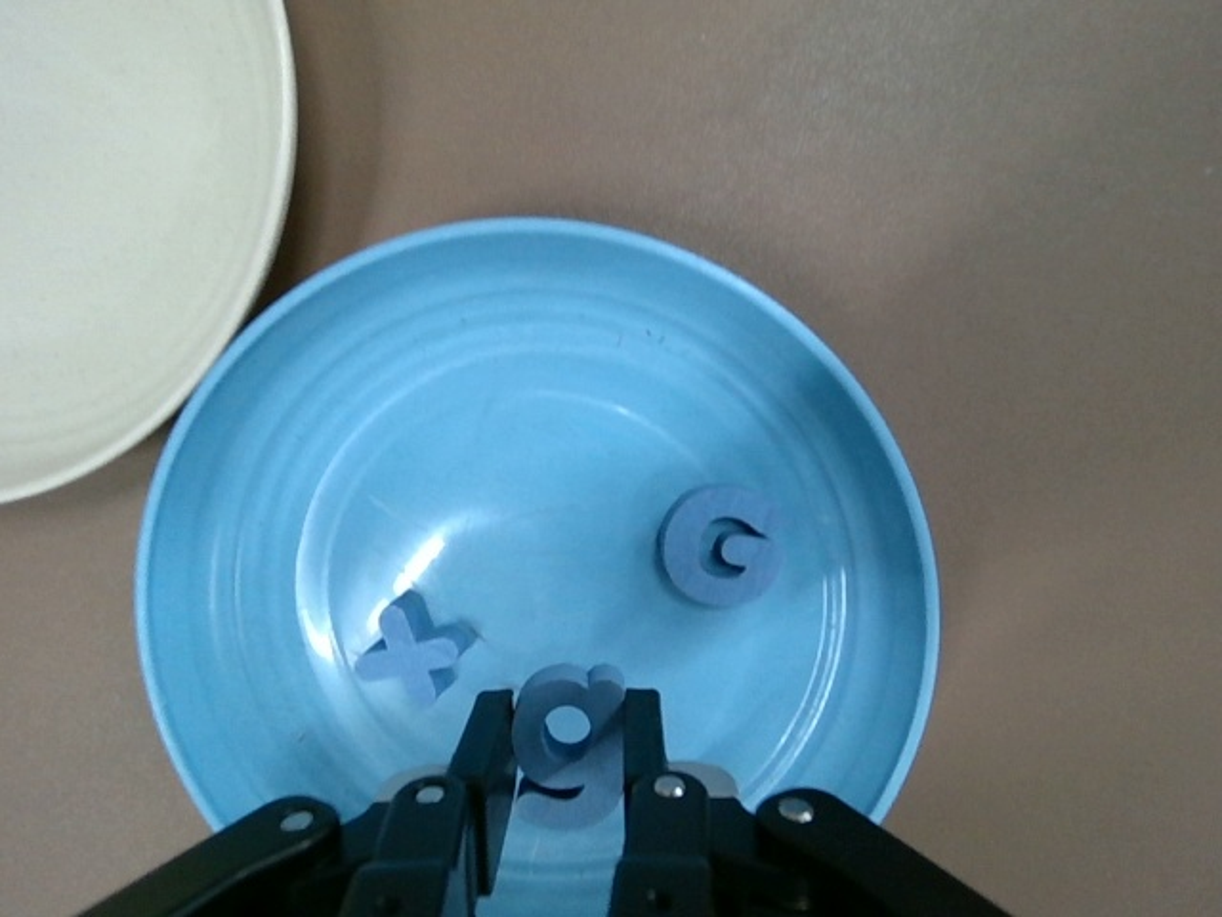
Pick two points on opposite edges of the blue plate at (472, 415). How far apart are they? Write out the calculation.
True size ~ 18.9 cm
Opposite edges: (143, 524), (922, 515)
Apparent size = sqrt((922 - 143)**2 + (524 - 515)**2) = 779 px
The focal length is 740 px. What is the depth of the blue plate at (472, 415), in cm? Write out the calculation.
Distance = focal length * true size / apparent size = 740 * 18.9 / 779 = 18.0 cm
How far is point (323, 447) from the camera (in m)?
0.198
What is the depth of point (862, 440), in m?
0.175
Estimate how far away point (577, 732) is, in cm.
15.3
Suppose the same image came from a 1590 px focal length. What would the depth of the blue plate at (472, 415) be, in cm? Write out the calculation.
Distance = focal length * true size / apparent size = 1590 * 18.9 / 779 = 38.6 cm
